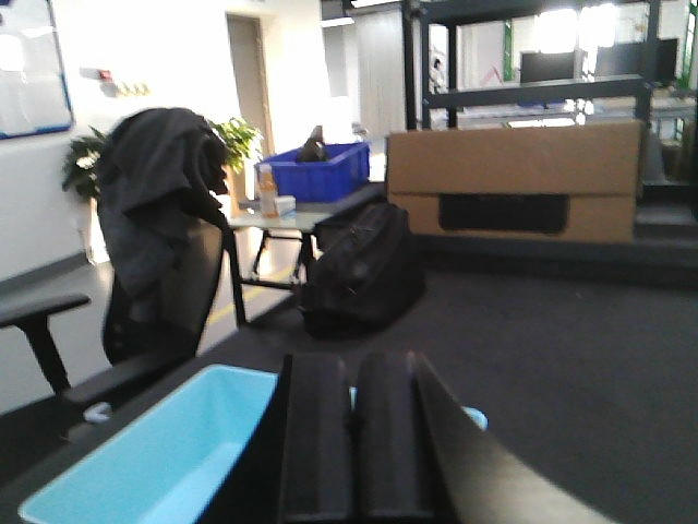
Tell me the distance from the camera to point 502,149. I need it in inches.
About 40.3 inches.
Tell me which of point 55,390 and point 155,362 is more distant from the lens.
Point 55,390.
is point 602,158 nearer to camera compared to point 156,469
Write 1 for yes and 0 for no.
0
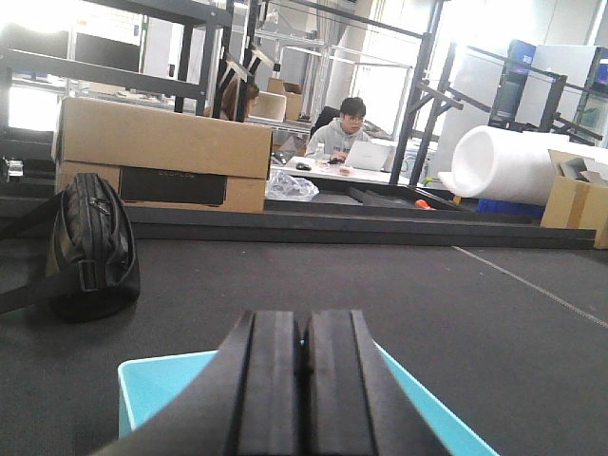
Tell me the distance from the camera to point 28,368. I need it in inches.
About 22.8 inches.
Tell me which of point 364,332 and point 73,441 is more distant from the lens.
Point 73,441.
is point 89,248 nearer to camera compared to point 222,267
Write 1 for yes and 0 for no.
1
